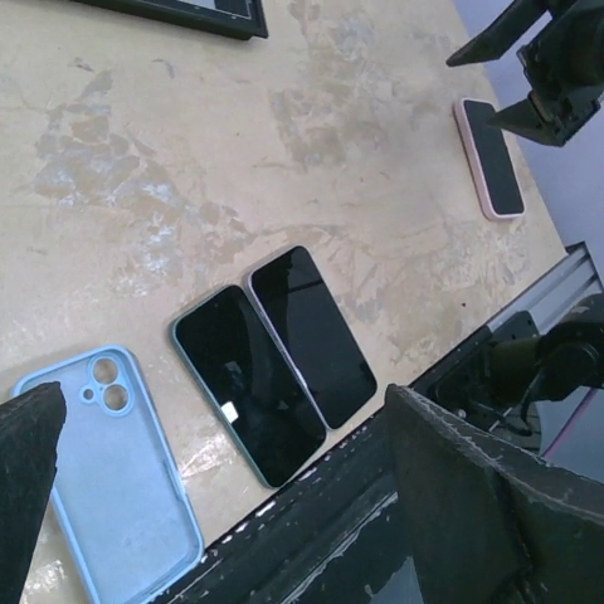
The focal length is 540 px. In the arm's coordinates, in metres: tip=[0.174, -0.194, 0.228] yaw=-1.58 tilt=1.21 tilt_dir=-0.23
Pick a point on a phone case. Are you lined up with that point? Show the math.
Phone case: pixel (120, 500)
Going straight down, the gripper lands at: (52, 438)
Offset right in the image ~ 0.042 m
Offset up in the image ~ -0.035 m
Image right, in the arm's axes = (cos(yaw), sin(yaw)) = (cos(-1.58), sin(-1.58)) = (-0.009, -1.000)
Image up, in the arm's axes = (-sin(yaw), cos(yaw)) = (1.000, -0.009)
Move = offset right * image right + offset up * image up = 0.042 * (-0.009, -1.000) + (-0.035) * (1.000, -0.009) = (-0.035, -0.042) m
Goal = tip + move = (0.174, -0.194) + (-0.035, -0.042) = (0.139, -0.236) m
Length of the move = sqrt((-0.035)**2 + (-0.042)**2) = 0.055 m
Lined up (within 0.02 m)? 0.055 >= 0.02, so no
